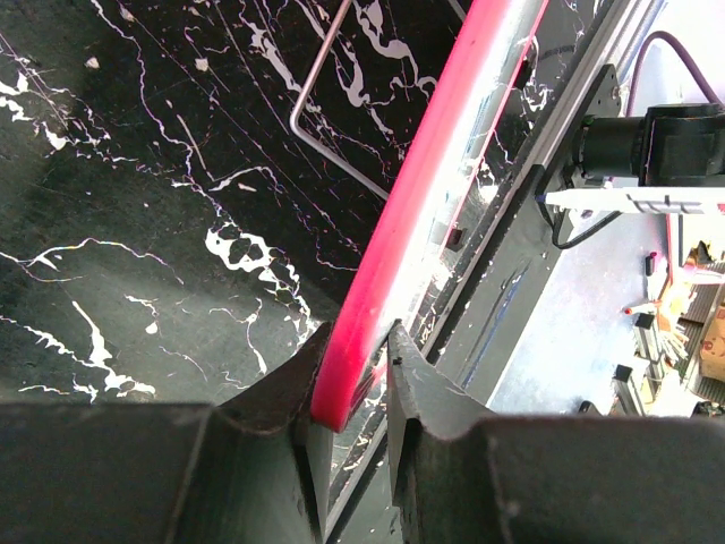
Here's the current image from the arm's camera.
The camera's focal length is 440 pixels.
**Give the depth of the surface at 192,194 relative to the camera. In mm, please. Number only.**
228

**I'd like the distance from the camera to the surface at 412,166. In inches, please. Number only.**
4

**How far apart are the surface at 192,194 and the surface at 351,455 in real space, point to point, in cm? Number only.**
25

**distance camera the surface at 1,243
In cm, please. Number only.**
18

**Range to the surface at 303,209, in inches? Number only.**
11

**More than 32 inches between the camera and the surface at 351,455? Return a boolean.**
False

